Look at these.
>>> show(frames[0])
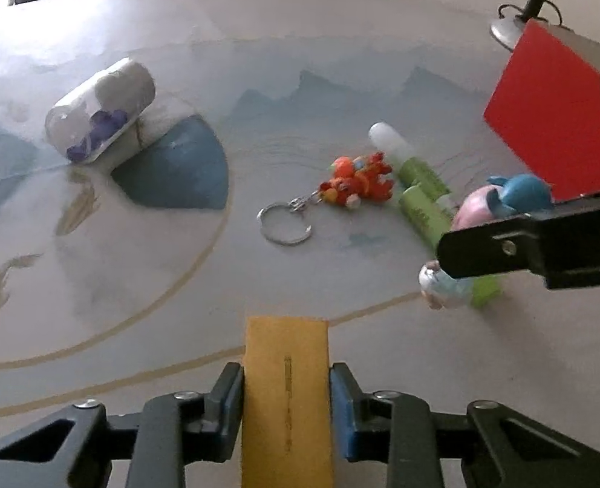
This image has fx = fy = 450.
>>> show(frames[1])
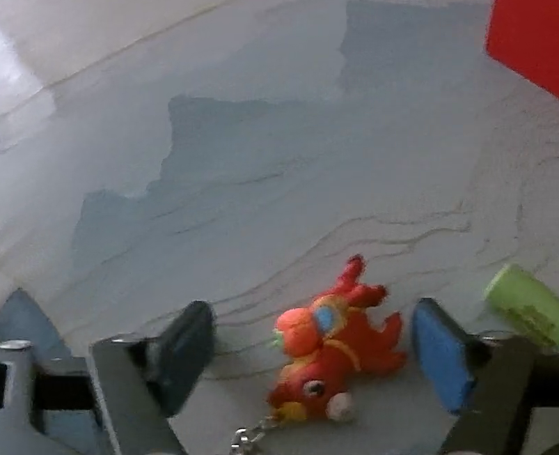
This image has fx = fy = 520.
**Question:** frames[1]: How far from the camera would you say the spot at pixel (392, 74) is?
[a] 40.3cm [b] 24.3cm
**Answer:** b

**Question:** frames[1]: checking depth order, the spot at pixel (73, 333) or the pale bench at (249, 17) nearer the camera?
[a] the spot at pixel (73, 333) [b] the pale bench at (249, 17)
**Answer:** a

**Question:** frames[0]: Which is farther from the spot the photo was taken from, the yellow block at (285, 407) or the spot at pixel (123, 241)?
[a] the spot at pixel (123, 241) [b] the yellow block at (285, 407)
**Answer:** a

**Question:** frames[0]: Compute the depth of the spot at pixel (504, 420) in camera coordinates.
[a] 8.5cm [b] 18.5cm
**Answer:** a

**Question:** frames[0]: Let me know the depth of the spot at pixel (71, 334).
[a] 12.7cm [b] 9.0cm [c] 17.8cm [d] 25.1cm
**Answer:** c

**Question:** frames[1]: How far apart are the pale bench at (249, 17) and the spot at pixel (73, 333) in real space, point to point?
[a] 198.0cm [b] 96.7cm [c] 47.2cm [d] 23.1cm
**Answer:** d

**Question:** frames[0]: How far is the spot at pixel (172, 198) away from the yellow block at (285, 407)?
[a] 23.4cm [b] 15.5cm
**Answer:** b

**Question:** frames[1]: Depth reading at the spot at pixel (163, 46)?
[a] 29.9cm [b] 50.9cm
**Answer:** a

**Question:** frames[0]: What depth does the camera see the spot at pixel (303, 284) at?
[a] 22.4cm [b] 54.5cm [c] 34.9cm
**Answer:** a

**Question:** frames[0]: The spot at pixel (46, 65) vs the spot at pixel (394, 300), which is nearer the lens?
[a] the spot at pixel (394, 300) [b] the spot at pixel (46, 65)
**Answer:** a

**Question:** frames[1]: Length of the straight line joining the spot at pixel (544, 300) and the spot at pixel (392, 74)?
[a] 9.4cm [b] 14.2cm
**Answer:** b

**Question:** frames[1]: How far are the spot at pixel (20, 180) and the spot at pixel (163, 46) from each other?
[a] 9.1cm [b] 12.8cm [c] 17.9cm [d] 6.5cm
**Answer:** b

